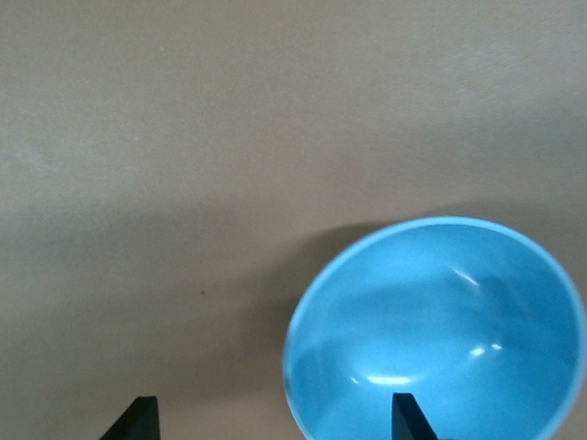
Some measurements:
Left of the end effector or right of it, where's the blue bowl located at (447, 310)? right
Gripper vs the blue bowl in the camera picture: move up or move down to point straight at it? up
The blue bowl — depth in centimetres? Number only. 22.1
